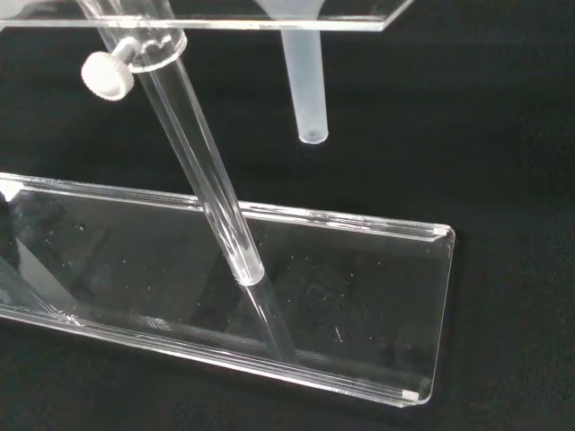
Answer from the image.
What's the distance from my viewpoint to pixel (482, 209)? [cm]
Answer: 29.8 cm.
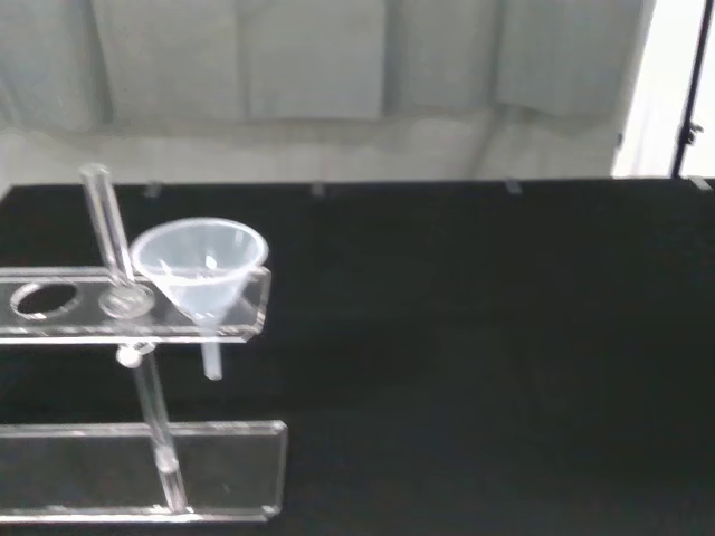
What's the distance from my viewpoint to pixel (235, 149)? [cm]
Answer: 136.6 cm.
